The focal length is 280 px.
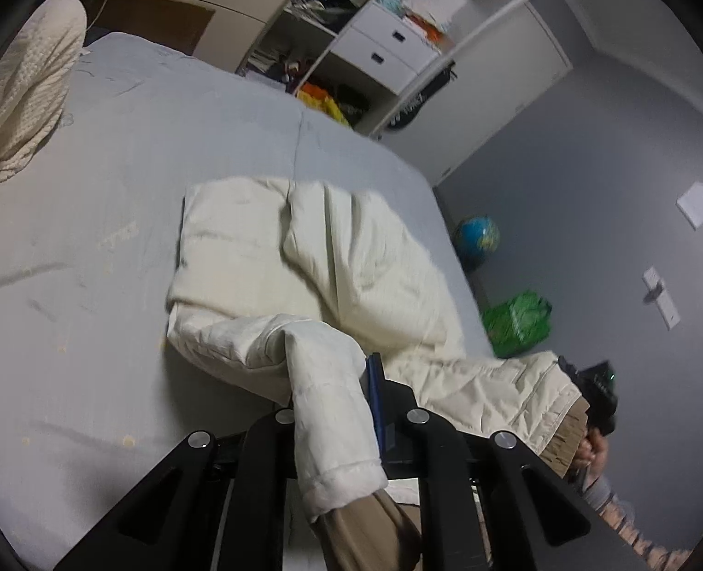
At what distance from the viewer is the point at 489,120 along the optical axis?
76.54 inches

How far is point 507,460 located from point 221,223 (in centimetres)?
39.3

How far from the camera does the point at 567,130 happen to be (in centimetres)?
142.8

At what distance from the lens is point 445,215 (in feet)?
7.600

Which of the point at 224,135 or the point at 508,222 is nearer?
the point at 224,135

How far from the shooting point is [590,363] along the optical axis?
1.053 metres

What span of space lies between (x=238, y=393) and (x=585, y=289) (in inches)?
67.13

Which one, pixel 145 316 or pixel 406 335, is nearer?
pixel 145 316

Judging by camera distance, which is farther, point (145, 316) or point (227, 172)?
point (227, 172)

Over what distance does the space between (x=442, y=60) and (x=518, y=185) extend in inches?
42.92

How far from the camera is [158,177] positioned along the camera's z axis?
36.0 centimetres

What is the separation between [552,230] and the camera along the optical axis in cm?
146.5

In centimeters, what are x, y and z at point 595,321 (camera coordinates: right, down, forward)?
(130.9, 18.2, 109.3)

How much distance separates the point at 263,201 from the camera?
0.429 meters

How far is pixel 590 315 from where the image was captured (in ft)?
3.697

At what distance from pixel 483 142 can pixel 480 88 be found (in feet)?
1.779

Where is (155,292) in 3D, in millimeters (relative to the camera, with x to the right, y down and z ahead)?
(-227, 6, 271)

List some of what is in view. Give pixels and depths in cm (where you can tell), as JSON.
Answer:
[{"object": "globe", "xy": [477, 235], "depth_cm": 160.5}, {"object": "green bag", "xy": [519, 320], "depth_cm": 138.5}, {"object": "cream padded jacket", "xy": [307, 263]}, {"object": "grey bed", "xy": [100, 249]}, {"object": "cream knitted blanket", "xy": [26, 92]}]
